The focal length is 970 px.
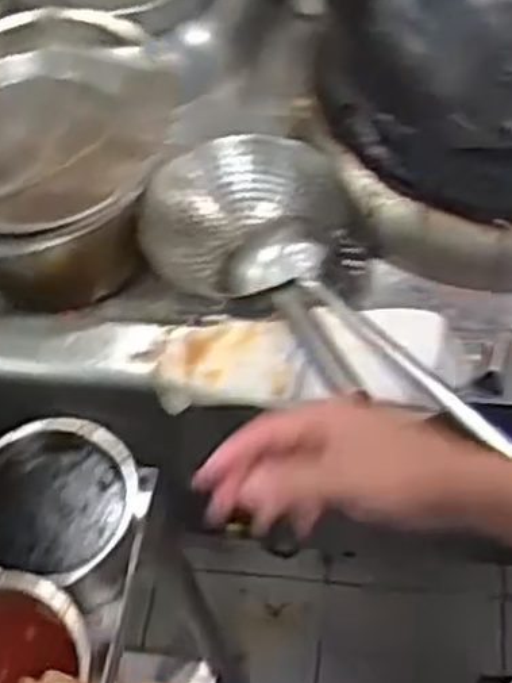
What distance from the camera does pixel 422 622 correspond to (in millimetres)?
1650

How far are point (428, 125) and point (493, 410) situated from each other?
30.8 cm

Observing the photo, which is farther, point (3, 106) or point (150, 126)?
point (3, 106)

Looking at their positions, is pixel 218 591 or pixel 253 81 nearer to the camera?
pixel 253 81

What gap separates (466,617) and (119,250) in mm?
932

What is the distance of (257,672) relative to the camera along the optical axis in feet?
5.317

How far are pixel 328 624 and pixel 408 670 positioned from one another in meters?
0.152

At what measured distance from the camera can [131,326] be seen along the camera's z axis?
1.080m

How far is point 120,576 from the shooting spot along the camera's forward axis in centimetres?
92.9

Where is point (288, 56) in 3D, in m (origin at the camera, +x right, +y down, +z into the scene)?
(0.049, -0.431, 1.452)

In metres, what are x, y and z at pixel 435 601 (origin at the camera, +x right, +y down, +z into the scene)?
(0.307, 0.443, 1.661)

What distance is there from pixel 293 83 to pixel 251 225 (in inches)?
17.76

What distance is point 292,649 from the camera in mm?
1636

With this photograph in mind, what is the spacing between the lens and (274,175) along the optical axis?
3.660 feet

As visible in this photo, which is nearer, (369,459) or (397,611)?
(369,459)

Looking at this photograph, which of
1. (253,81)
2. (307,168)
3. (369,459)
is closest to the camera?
(369,459)

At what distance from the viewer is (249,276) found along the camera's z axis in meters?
1.146

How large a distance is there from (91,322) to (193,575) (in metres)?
0.666

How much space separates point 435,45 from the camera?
3.767ft

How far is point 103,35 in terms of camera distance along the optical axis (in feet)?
3.936

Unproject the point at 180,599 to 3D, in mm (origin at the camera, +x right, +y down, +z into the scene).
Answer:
(-125, 429, 1636)

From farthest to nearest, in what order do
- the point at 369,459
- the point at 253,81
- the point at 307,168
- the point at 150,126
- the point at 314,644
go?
the point at 314,644
the point at 253,81
the point at 307,168
the point at 150,126
the point at 369,459

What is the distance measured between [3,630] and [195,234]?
0.498 metres
